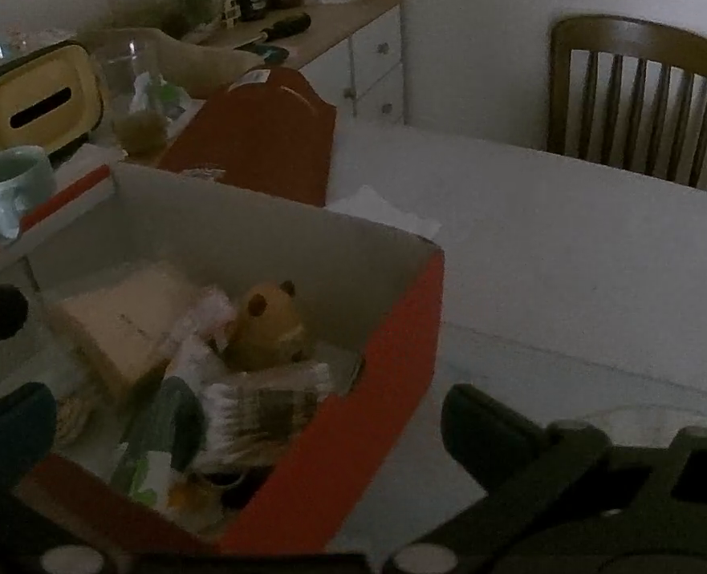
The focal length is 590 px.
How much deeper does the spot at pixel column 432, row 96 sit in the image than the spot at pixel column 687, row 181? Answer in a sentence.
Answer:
The gap is 21.5cm.
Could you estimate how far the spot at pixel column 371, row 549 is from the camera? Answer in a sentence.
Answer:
It's 30.8cm away.
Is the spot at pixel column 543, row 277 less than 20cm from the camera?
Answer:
Nope
